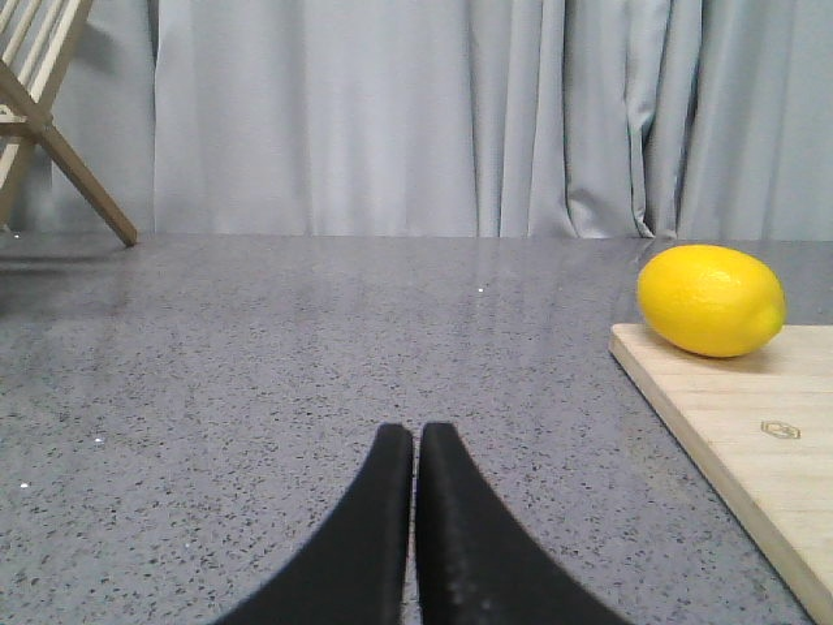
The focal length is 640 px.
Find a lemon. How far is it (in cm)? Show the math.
Pixel: (712, 300)
Edge pixels: (711, 245), (711, 356)
Span in pixels = 356 - 245 = 111 px
True span: about 6.8 cm
Distance = focal length * true span / span in pixels = 640 * 6.8 / 111 = 39.2 cm
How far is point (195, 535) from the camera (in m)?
0.26
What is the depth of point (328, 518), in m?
0.08
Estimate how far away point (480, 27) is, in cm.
71.9
